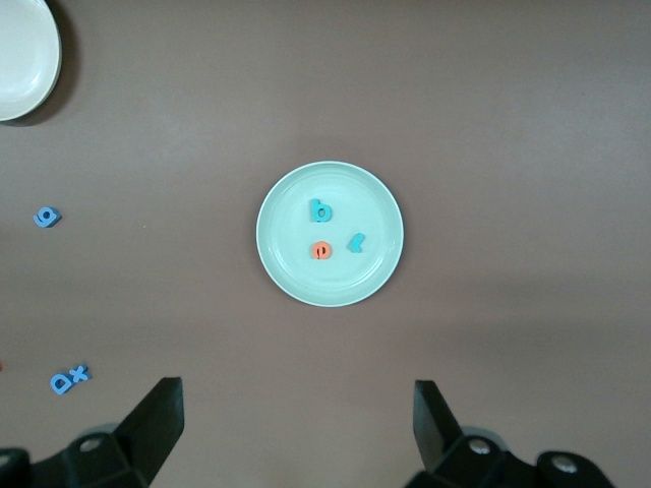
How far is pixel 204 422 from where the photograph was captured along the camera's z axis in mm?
607

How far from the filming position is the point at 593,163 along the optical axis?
52.1cm

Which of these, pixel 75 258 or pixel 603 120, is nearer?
pixel 603 120

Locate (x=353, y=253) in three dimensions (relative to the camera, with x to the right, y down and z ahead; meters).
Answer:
(0.036, 0.011, 0.551)

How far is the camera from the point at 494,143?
1.723 feet

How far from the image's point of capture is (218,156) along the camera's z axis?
550mm

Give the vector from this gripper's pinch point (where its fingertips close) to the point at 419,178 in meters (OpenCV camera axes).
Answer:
(0.136, -0.152, 0.374)

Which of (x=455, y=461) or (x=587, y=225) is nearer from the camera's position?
(x=455, y=461)

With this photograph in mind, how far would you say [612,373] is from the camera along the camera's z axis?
1.820 feet

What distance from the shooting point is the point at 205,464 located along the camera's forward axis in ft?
2.023

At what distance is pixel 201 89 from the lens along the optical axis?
0.539 m

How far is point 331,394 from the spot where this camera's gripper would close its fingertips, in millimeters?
453

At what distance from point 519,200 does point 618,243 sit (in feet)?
0.488

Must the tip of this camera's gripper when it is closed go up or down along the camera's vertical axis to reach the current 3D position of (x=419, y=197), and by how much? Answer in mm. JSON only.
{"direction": "up", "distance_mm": 126}

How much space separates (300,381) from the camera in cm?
58.7

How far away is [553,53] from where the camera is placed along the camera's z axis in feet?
1.658

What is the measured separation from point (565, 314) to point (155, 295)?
592mm

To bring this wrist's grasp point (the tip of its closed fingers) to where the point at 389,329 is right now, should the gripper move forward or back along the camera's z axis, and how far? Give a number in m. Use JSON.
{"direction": "forward", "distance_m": 0.404}

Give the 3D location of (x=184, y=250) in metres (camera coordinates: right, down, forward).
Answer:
(-0.209, 0.007, 0.572)

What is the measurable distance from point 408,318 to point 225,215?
0.986 feet

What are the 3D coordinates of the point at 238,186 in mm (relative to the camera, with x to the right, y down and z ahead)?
(-126, -83, 554)

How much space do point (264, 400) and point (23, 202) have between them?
463 millimetres

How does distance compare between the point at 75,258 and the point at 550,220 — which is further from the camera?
the point at 75,258

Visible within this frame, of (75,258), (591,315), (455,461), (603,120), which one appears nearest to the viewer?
(455,461)

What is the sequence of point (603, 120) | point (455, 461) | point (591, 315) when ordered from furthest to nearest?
point (591, 315) → point (603, 120) → point (455, 461)

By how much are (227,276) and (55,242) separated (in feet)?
0.870

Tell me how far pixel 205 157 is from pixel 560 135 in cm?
48.2
